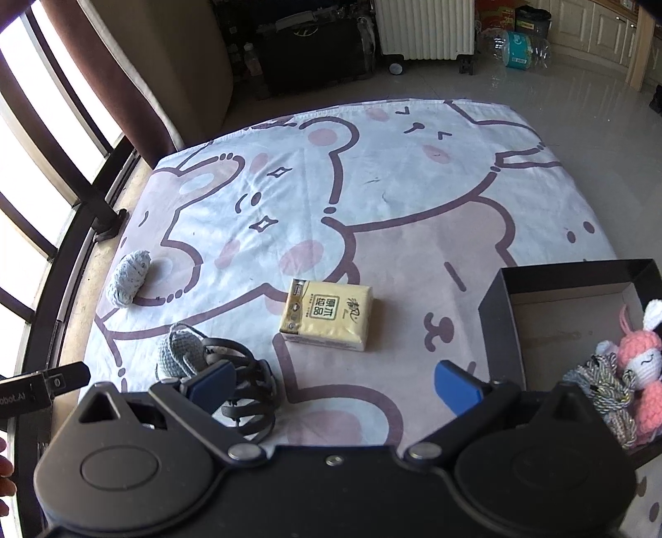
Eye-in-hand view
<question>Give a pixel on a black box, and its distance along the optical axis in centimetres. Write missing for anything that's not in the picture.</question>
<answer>497,323, 21.5 centimeters</answer>
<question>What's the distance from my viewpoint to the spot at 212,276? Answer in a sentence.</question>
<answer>The estimated depth of the spot at 212,276 from the camera is 33.9 centimeters.</answer>
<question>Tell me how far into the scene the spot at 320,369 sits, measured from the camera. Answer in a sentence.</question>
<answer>Measured from the camera, the spot at 320,369 is 26.5 centimeters away.</answer>
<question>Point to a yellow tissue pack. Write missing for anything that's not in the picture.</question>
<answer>327,317</answer>
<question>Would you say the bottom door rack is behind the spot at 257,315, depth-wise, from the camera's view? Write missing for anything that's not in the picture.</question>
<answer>missing</answer>
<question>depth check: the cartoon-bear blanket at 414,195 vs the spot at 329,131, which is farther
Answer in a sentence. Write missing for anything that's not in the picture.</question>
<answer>Out of the cartoon-bear blanket at 414,195 and the spot at 329,131, the one further from the camera is the spot at 329,131.</answer>
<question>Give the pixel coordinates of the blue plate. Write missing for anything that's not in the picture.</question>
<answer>missing</answer>
